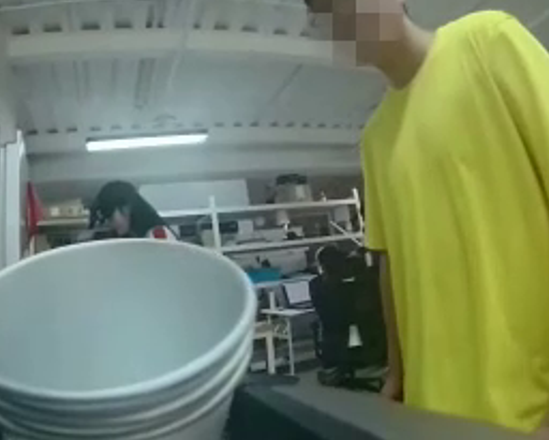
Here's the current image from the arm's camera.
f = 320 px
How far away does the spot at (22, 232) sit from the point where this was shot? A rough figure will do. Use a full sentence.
The distance between the lens and the spot at (22, 232) is 0.5 meters.

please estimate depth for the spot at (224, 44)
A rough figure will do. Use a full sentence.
In camera coordinates, the spot at (224, 44) has a depth of 2.2 meters.

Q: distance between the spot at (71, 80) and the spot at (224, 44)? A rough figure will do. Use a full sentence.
The spot at (71, 80) and the spot at (224, 44) are 1.3 meters apart.

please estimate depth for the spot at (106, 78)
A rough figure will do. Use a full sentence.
The photo places the spot at (106, 78) at a depth of 2.3 meters.

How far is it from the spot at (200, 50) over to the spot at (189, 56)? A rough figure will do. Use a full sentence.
The actual distance between the spot at (200, 50) and the spot at (189, 56) is close to 0.1 meters.

